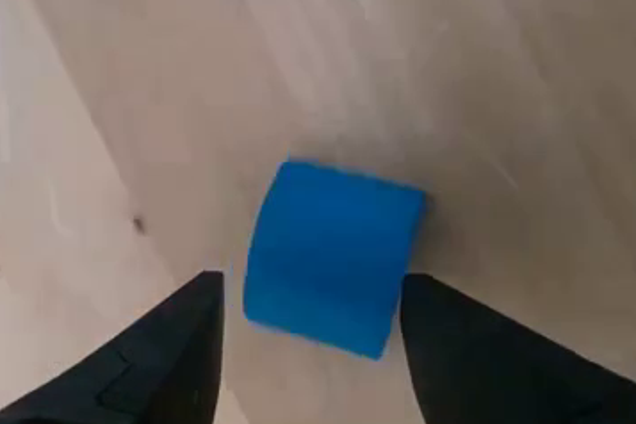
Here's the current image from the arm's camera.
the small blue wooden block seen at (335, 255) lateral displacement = right 0.3 cm
